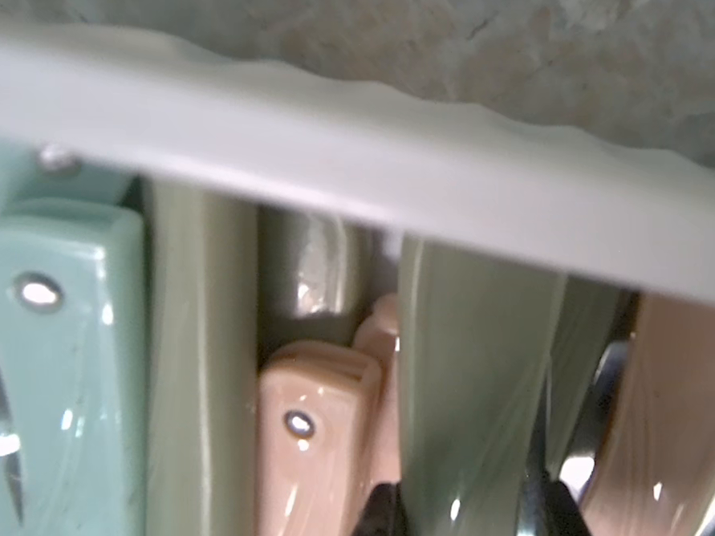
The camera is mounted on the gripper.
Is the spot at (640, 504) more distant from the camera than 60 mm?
yes
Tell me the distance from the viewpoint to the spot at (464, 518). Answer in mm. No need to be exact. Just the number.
93
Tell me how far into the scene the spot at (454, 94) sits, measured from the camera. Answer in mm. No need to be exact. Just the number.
90
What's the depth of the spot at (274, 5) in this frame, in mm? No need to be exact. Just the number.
91
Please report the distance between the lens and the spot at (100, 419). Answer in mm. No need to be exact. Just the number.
106
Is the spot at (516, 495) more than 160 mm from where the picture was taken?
no
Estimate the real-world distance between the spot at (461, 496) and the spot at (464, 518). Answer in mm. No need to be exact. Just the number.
4
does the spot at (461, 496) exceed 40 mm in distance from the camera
yes
